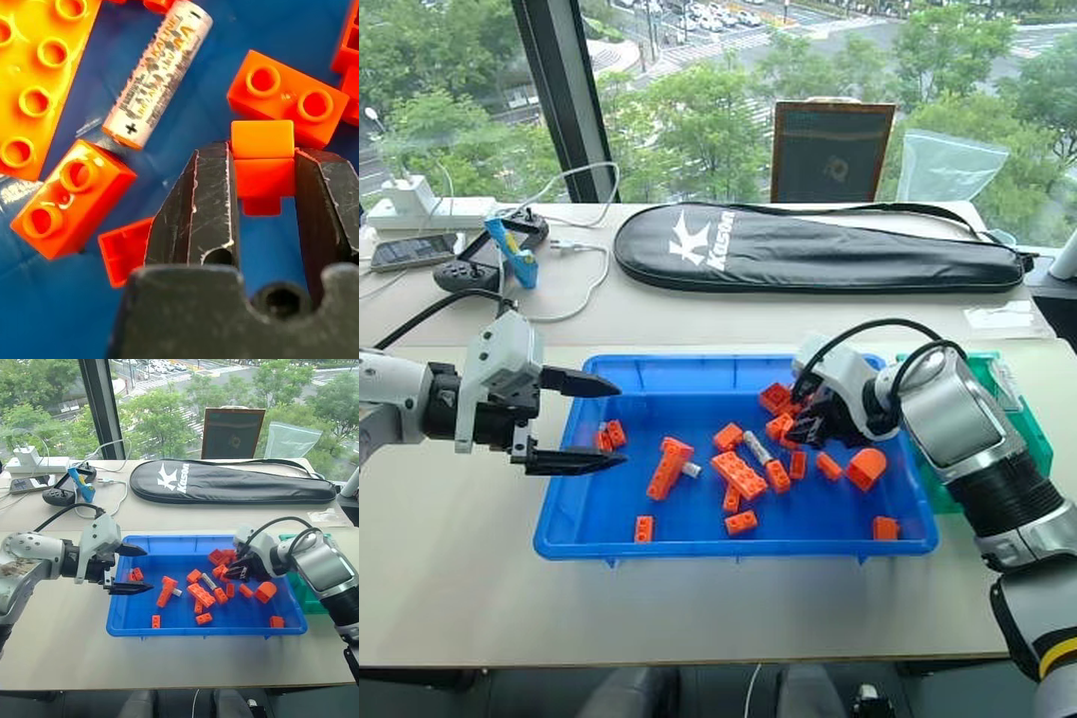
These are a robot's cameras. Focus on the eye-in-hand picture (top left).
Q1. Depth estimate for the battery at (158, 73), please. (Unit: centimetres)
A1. 12.5 cm.

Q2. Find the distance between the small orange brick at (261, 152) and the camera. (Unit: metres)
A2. 0.108 m.

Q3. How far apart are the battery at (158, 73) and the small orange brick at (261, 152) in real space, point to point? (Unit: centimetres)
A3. 4.1 cm.

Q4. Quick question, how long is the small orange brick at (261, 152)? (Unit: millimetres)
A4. 16 mm.

